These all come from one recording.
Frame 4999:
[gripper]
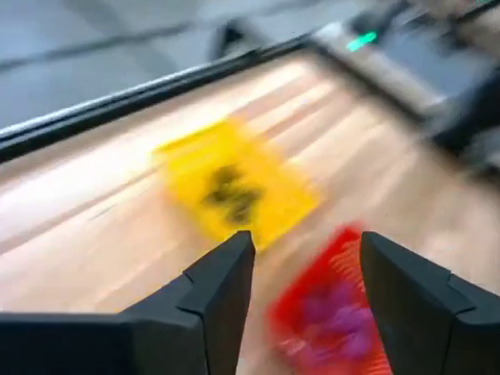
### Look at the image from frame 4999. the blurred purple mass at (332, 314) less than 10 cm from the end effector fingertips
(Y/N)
N

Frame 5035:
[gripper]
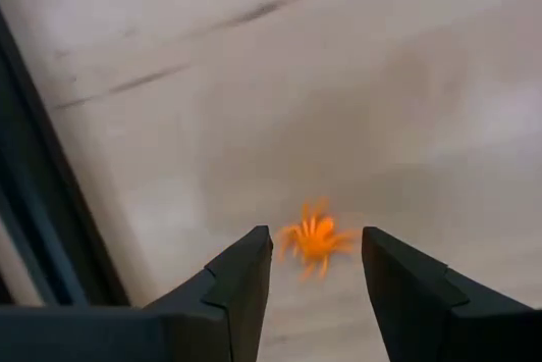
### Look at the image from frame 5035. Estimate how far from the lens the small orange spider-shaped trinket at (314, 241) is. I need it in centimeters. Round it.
13 cm

